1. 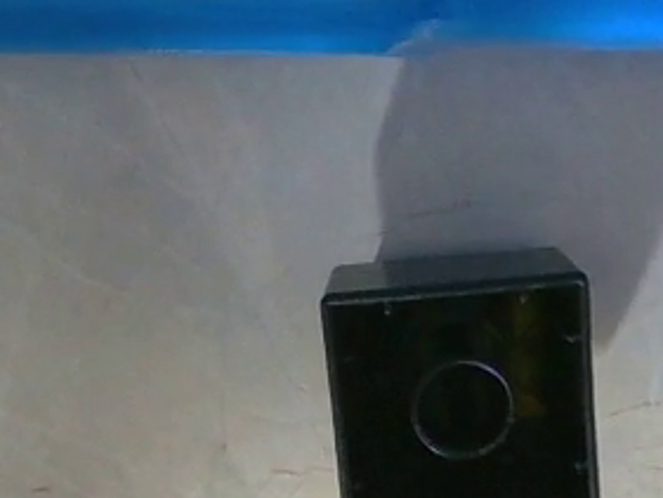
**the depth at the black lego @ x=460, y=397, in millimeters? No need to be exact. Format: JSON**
{"answer_mm": 112}

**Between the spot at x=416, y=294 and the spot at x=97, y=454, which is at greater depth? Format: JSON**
{"answer": "spot at x=97, y=454"}

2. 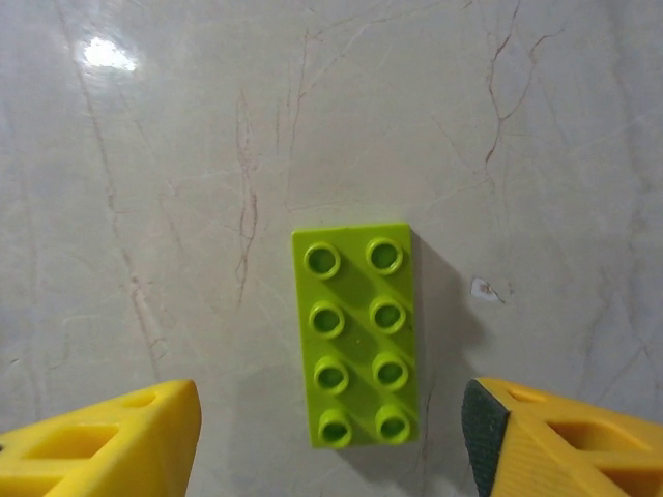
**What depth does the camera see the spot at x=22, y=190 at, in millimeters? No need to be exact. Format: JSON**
{"answer_mm": 114}

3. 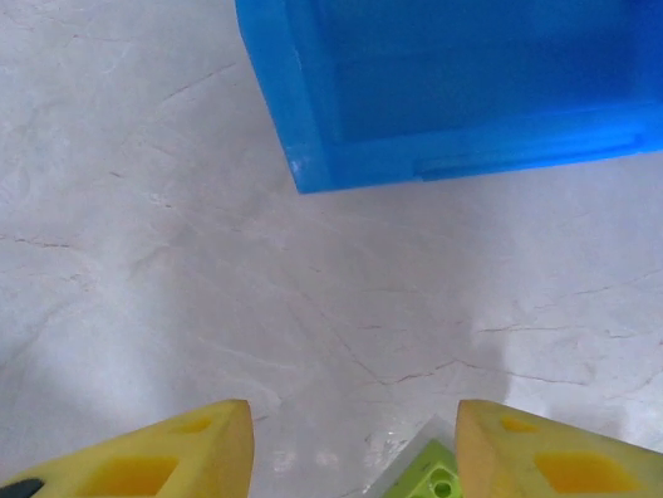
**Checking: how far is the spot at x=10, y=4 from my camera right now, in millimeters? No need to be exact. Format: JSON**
{"answer_mm": 218}

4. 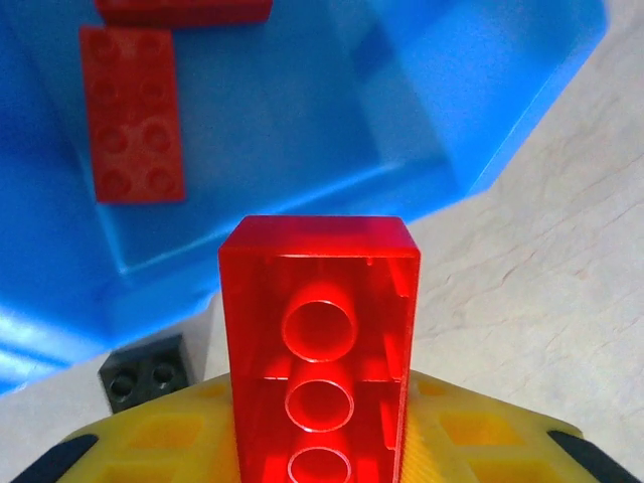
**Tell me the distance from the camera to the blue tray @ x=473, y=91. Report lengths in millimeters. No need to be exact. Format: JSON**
{"answer_mm": 125}

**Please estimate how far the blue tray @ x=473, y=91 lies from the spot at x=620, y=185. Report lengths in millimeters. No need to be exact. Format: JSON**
{"answer_mm": 171}

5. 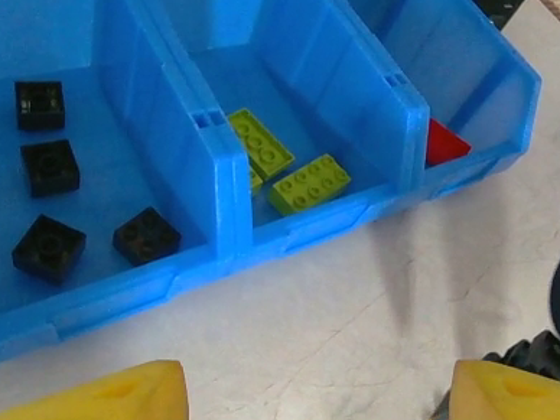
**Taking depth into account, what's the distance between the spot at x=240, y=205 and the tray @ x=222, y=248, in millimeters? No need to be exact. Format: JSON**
{"answer_mm": 30}

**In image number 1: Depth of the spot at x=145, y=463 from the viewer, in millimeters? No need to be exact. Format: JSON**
{"answer_mm": 140}

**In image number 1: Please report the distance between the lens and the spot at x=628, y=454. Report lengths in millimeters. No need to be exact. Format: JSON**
{"answer_mm": 134}

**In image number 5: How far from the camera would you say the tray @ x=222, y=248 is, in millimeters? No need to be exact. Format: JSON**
{"answer_mm": 351}

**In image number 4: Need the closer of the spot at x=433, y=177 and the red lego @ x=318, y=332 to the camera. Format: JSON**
{"answer": "red lego @ x=318, y=332"}

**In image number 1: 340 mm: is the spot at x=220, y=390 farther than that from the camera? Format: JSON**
{"answer": false}

